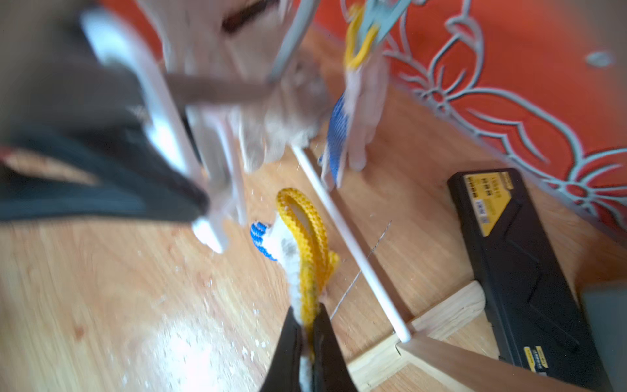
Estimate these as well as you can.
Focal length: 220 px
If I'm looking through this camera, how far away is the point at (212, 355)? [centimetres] 27.2 centimetres
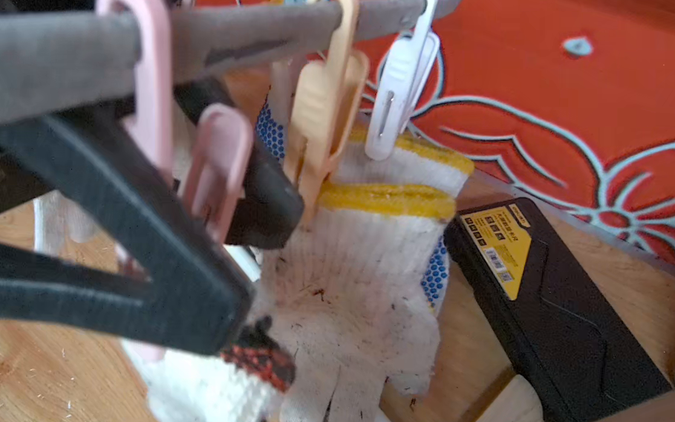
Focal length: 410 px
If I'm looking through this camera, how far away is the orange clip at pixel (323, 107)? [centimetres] 13.3 centimetres
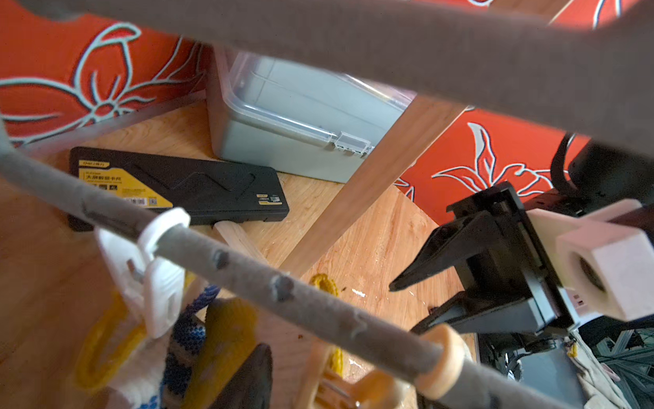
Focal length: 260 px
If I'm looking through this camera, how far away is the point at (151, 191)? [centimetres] 31.7 centimetres
